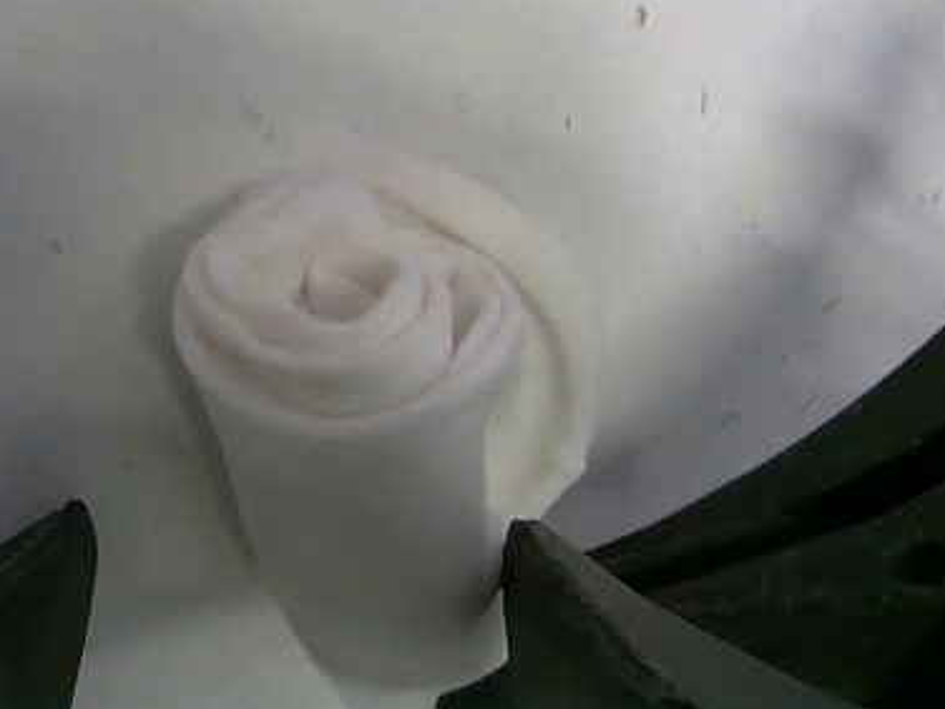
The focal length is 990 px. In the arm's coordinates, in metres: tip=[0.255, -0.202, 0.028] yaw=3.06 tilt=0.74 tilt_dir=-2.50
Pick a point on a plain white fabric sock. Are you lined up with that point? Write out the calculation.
Plain white fabric sock: pixel (385, 328)
Spot straight below the gripper: (296, 538)
Error right in the picture ~ 0.010 m
Error up in the picture ~ 0.033 m
Picture right, in the arm's axes = (cos(yaw), sin(yaw)) = (cos(3.06), sin(3.06)) = (-0.997, 0.082)
Picture up, in the arm's axes = (-sin(yaw), cos(yaw)) = (-0.082, -0.997)
Move = error right * picture right + error up * picture up = 0.010 * (-0.997, 0.082) + 0.033 * (-0.082, -0.997) = (-0.013, -0.032) m
Target = tip + move = (0.255, -0.202) + (-0.013, -0.032) = (0.242, -0.234) m
Distance to move = sqrt((-0.013)**2 + (-0.032)**2) = 0.035 m
Lined up (within 0.02 m)? 0.035 >= 0.02, so no
